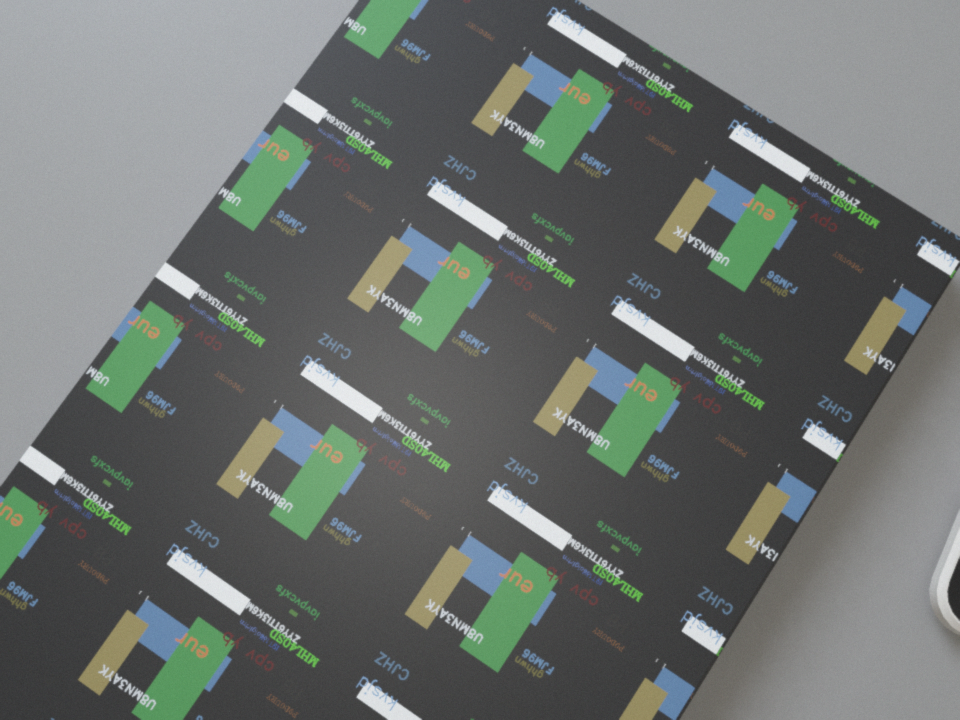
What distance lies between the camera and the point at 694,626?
0.280m

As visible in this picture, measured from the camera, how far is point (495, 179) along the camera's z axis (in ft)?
0.980

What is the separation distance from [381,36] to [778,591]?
0.577 feet

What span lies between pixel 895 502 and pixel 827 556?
23 millimetres

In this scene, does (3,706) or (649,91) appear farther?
(649,91)

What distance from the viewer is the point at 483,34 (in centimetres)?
30.6

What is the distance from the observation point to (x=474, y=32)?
306 mm

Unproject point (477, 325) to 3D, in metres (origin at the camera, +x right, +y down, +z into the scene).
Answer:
(-0.001, -0.009, 0.292)

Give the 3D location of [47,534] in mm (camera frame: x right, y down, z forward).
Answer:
(-105, 42, 284)

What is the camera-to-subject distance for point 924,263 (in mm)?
295

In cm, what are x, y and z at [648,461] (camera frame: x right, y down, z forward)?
(4.1, 2.5, 28.7)

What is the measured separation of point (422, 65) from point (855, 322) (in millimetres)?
128

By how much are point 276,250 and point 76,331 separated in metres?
0.061

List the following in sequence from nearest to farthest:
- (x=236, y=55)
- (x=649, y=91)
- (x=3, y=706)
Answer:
(x=3, y=706) → (x=649, y=91) → (x=236, y=55)

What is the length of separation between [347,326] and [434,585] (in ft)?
0.220

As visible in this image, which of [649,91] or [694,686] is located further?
[649,91]

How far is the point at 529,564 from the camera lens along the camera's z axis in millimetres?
282

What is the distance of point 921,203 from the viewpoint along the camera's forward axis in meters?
0.317

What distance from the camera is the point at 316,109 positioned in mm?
302

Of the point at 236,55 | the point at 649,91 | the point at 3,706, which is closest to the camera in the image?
the point at 3,706

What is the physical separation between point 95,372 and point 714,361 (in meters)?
0.153

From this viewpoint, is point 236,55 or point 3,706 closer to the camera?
point 3,706

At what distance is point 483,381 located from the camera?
29.0 centimetres
